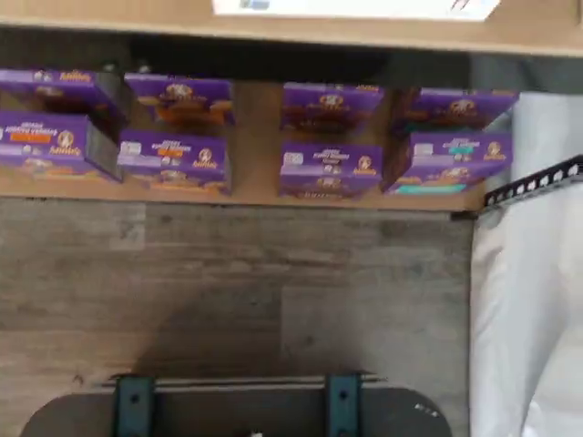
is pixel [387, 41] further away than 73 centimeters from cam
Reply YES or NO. NO.
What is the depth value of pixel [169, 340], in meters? 0.979 meters.
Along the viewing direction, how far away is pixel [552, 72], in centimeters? 32.4 centimeters.
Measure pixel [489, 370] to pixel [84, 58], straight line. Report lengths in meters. 0.857 meters.
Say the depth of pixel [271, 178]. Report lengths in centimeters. 94.0 centimeters.
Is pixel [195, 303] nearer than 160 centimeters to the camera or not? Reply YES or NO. YES.
